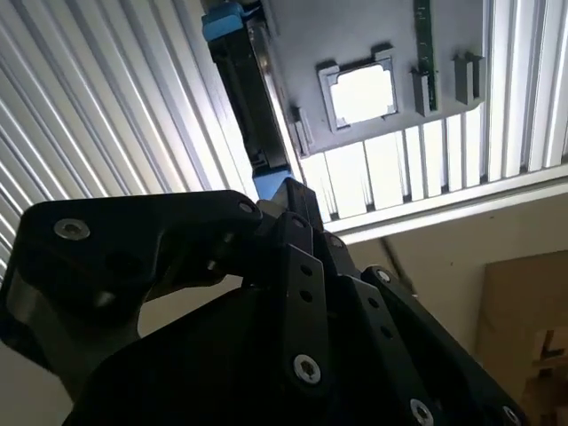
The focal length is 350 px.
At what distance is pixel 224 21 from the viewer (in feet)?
0.457

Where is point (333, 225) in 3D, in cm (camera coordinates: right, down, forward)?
(5.4, 1.5, 38.3)

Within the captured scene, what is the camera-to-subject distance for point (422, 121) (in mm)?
317

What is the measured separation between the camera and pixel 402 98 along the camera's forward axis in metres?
0.301

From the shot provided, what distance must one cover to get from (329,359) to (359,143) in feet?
0.944

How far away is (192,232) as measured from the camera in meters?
0.095

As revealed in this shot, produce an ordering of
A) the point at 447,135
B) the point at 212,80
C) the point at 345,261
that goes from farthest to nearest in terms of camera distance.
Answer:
the point at 447,135, the point at 212,80, the point at 345,261

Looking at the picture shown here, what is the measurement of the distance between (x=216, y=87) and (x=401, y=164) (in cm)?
19.1

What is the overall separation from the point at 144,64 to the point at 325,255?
25.9 cm

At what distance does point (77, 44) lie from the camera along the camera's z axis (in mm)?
284

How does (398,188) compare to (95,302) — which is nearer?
(95,302)

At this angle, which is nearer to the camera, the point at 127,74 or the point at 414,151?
the point at 127,74

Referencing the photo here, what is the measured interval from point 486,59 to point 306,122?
15.0cm

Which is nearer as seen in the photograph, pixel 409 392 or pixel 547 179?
pixel 409 392

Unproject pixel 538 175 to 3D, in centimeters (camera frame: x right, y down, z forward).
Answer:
(26.1, -3.8, 35.6)

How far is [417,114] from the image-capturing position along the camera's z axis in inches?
12.24

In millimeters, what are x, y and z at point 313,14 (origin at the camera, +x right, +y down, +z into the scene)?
(23, -153, 270)

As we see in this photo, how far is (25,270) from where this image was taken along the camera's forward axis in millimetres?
64

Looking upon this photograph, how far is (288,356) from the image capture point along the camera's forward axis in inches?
2.55

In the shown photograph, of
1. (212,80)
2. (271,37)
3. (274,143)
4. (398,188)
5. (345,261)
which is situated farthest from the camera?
(398,188)

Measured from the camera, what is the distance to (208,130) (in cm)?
32.4
